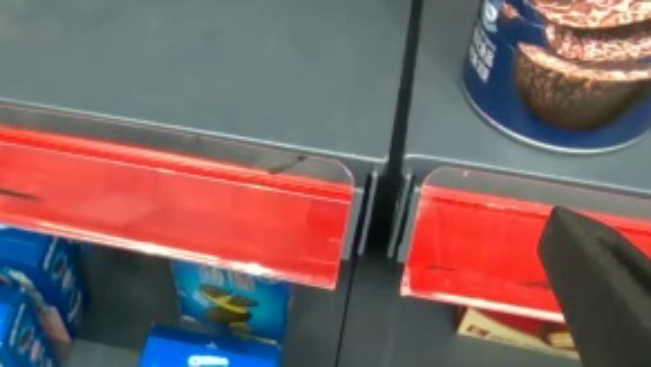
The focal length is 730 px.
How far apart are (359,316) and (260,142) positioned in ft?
1.427

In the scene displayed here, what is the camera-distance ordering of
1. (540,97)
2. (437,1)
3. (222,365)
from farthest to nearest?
(222,365)
(437,1)
(540,97)

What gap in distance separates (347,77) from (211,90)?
0.052 m

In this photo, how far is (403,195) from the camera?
10.57 inches

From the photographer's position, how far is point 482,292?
265mm

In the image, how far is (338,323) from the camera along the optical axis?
668 millimetres

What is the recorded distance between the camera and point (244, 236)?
0.270 metres

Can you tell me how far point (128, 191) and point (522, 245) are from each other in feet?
0.455

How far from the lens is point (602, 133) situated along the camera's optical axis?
0.861ft

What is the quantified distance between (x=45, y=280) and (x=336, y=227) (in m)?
0.361

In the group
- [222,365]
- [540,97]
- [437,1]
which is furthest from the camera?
[222,365]

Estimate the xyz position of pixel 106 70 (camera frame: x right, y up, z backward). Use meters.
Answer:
(-0.084, 0.043, -0.279)

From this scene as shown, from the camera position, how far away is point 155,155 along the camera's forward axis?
0.859ft

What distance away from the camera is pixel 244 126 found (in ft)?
0.882

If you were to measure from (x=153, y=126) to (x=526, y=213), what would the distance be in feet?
0.432

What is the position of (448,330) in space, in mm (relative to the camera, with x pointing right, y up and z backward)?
(108, -133, -674)

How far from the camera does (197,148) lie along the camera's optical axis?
266 mm

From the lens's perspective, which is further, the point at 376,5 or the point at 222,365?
the point at 222,365

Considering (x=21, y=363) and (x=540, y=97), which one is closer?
(x=540, y=97)

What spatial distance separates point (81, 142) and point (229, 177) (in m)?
0.056

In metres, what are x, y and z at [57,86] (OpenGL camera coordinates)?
(-0.102, 0.037, -0.272)

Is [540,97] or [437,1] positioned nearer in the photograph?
[540,97]

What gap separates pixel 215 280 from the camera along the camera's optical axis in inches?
22.83
